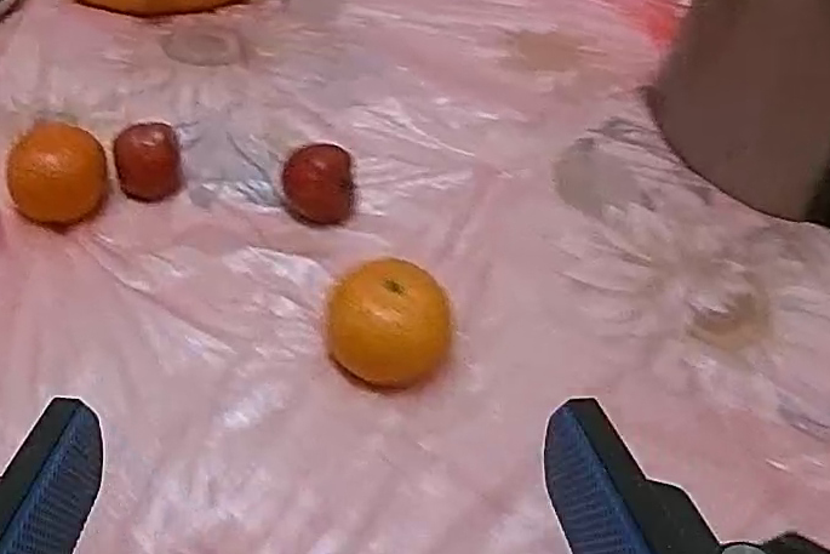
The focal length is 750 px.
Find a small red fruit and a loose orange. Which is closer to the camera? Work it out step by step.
Small red fruit: at (149, 158), depth ≈ 31.2 cm
Loose orange: at (389, 321), depth ≈ 24.1 cm
Comparison: 24.1 < 31.2
Answer: loose orange
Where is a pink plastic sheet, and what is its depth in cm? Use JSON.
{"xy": [434, 549], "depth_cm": 20.3}
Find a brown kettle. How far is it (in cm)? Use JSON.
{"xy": [816, 26], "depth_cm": 28.8}
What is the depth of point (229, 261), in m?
0.294
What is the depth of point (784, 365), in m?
0.253
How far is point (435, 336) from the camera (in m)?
0.244
